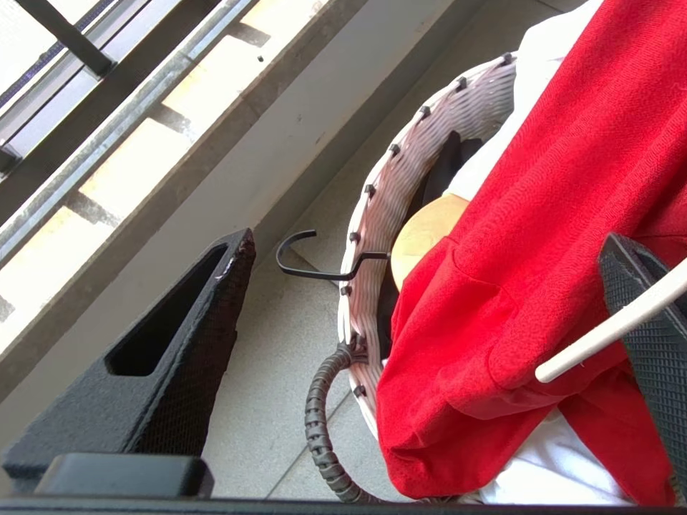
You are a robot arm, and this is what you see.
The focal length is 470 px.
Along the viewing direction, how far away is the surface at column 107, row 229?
53.3 cm.
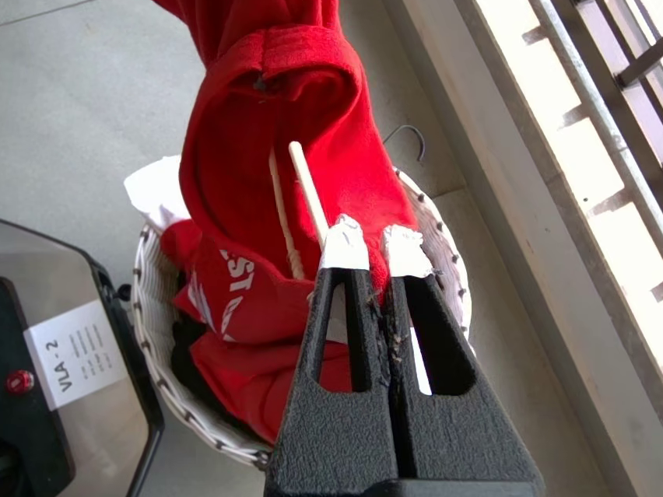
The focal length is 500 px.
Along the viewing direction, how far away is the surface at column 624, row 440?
74.7 cm.
